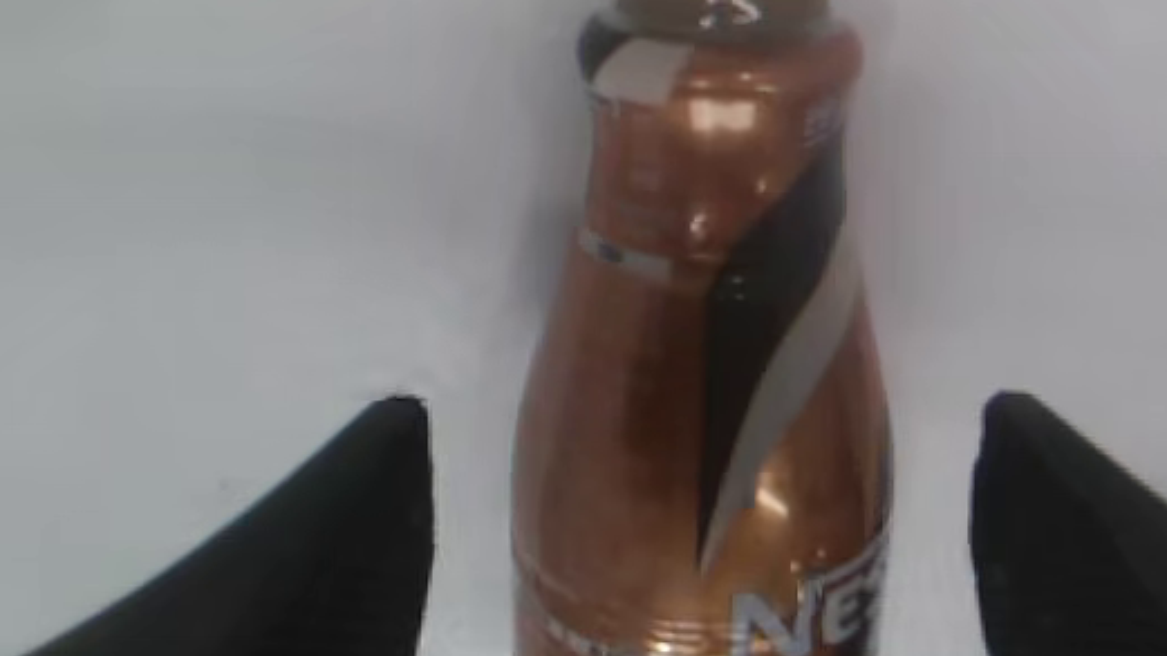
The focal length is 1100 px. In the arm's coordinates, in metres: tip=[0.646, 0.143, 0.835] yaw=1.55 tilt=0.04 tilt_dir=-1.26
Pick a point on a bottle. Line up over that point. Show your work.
Bottle: at (706, 439)
Where the gripper would land: (709, 398)
Error right in the picture ≈ -0.001 m
Error up in the picture ≈ -0.005 m
Picture right, in the arm's axes = (cos(yaw), sin(yaw)) = (cos(1.55), sin(1.55)) = (0.021, 1.000)
Picture up, in the arm's axes = (-sin(yaw), cos(yaw)) = (-1.000, 0.021)
Move = error right × picture right + error up × picture up = -0.001 × (0.021, 1.000) + (-0.005) × (-1.000, 0.021) = (0.005, -0.001) m
Goal = tip + move = (0.646, 0.143) + (0.005, -0.001) = (0.651, 0.142) m
Distance to move = √(0.005² + (-0.001)²) = 0.005 m
Lined up already (within 0.02 m)? 0.005 < 0.02, so yes
